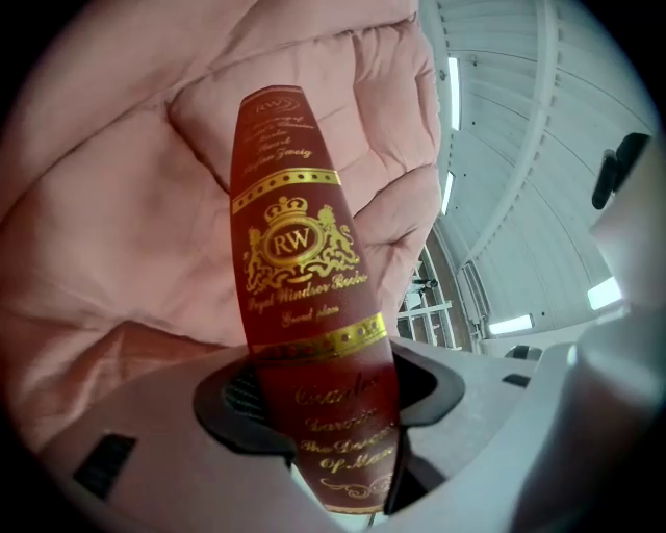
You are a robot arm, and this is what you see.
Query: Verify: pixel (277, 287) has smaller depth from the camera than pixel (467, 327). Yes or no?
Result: Yes.
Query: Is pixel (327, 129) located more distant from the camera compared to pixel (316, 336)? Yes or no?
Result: Yes.
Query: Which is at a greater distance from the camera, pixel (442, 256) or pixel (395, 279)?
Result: Pixel (442, 256).
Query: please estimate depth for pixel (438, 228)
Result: 4259 millimetres.
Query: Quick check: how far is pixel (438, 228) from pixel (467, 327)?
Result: 2943 millimetres.
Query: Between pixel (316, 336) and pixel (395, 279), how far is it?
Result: 281 millimetres.
